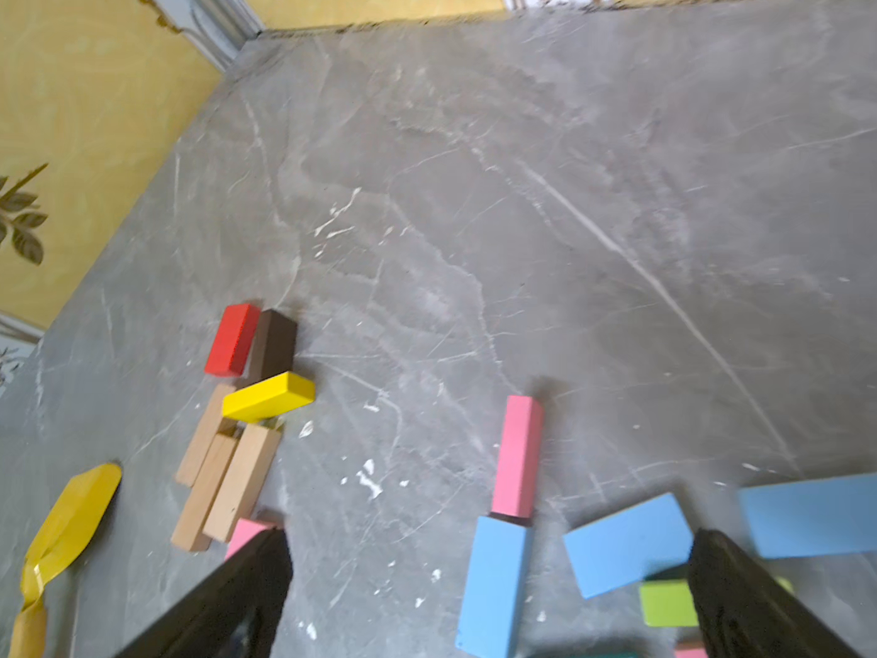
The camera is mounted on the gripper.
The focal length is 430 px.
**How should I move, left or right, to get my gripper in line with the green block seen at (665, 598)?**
right

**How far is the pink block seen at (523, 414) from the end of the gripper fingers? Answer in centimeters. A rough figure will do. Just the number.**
15

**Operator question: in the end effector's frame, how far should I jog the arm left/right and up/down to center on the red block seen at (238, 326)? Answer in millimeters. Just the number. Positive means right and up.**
-217, -92

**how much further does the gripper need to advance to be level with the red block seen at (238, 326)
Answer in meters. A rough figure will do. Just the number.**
0.27

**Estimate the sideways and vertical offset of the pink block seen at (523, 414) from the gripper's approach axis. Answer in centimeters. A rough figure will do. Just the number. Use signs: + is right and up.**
2, -7

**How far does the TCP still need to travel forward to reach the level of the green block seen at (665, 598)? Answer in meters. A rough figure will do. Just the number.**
0.05

